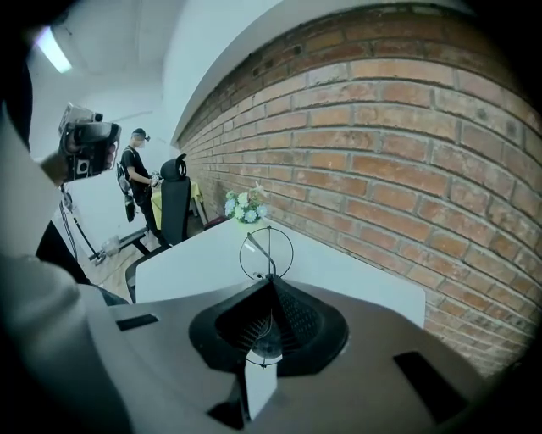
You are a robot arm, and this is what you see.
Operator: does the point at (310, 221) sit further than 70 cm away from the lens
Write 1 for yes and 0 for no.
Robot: 0
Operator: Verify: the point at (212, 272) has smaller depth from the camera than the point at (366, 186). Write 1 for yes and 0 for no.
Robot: 0
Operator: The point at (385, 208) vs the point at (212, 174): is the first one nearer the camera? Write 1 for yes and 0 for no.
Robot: 1
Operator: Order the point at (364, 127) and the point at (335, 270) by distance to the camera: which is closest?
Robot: the point at (364, 127)
